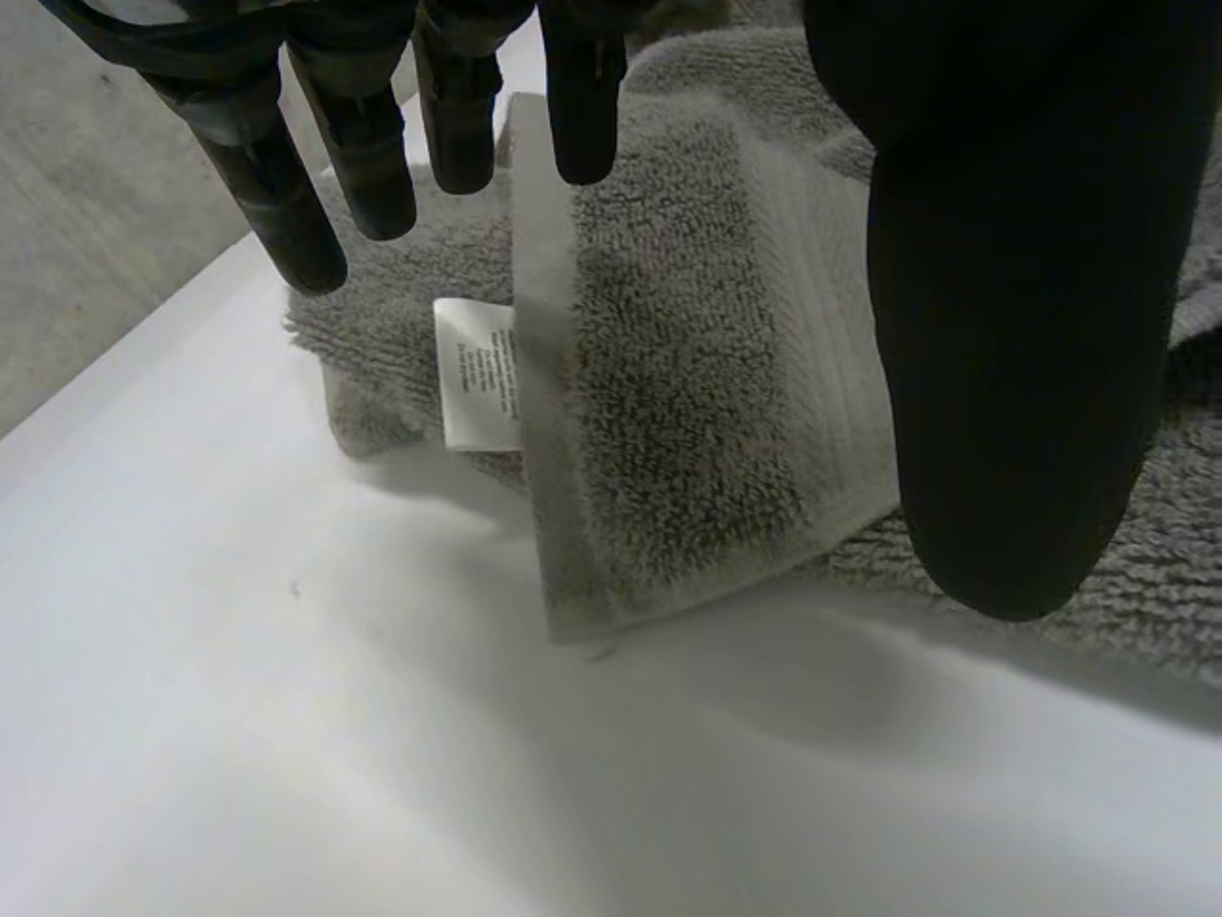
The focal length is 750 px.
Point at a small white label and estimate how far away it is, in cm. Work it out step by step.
Location: (478, 352)
Endpoints: (439, 376), (513, 372)
Size in pixels = sqrt((513 - 439)^2 + (376 - 372)^2) = 74 px
Real size ≈ 1.9 cm
Depth = focal length * real size / size in pixels = 750 * 1.9 / 74 = 19.3 cm
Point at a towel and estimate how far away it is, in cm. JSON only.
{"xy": [707, 457], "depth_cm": 17.1}
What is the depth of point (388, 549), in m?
0.230
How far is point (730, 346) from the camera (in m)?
0.185
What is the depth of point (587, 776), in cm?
14.7
